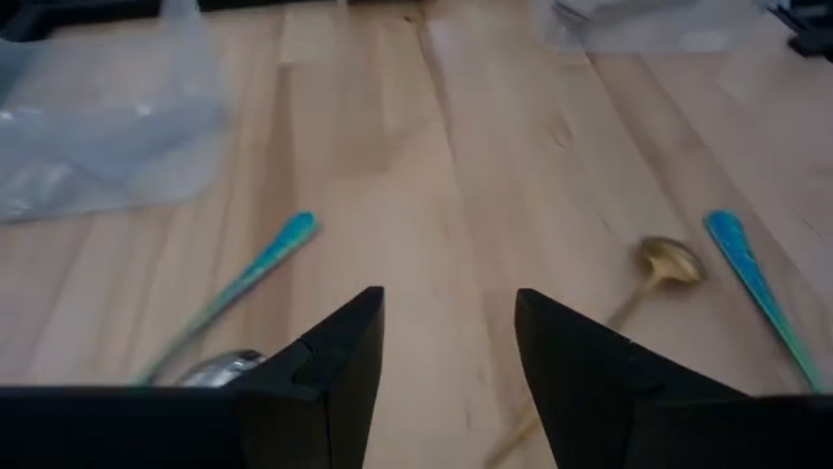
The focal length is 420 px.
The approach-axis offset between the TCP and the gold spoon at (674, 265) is 5 inches.
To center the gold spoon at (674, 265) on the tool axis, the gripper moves 6 inches right and 2 inches down.
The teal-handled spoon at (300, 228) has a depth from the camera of 11 inches.
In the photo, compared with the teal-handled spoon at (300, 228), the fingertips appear lower.
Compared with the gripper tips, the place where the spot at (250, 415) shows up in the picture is lower.
